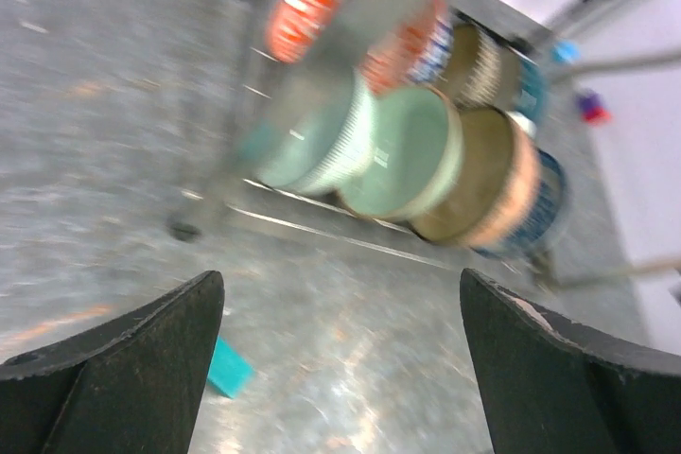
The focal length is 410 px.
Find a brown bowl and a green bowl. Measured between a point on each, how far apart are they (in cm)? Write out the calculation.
Brown bowl: at (484, 208), depth ≈ 31.3 cm
Green bowl: at (407, 182), depth ≈ 33.0 cm
Difference across the image ≈ 6.1 cm
Depth difference = 33.0 - 31.3 = 1.7 cm
Distance = √(difference across the image² + depth difference²) = √(6.1² + 1.7²) = 6.3 cm
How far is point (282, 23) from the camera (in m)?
0.38
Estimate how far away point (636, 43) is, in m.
0.76
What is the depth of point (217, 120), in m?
0.36
